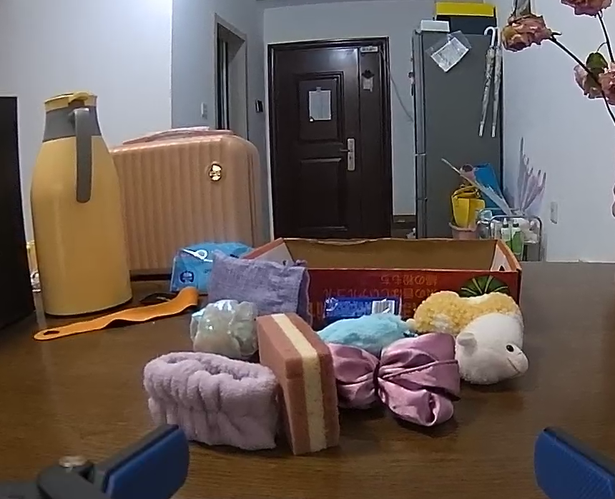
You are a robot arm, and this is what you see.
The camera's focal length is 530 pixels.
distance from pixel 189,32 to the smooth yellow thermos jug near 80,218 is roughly 295.1 cm
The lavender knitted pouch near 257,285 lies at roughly 52.9 cm from the camera.
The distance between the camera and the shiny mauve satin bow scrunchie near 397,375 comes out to 36.4 cm.
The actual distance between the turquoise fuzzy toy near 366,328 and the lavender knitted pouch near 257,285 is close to 13.3 cm.
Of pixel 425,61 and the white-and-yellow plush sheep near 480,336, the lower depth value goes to the white-and-yellow plush sheep near 480,336.
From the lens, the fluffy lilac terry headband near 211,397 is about 32.6 cm away.
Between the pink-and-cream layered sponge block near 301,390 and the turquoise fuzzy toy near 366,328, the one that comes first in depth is the pink-and-cream layered sponge block.
